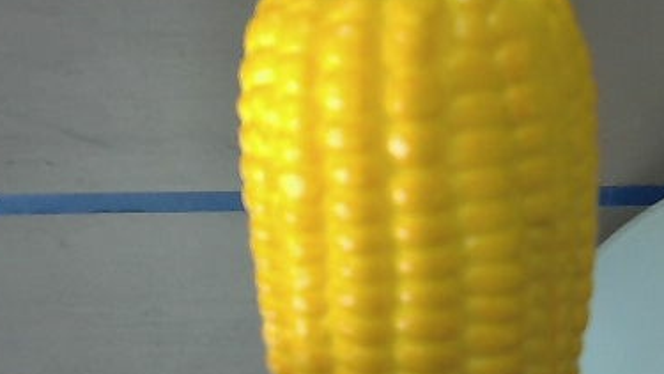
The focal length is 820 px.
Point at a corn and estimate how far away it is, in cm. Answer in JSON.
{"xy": [416, 105], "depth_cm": 9.7}
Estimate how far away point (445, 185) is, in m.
0.099
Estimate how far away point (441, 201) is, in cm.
9.9
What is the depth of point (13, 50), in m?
0.370
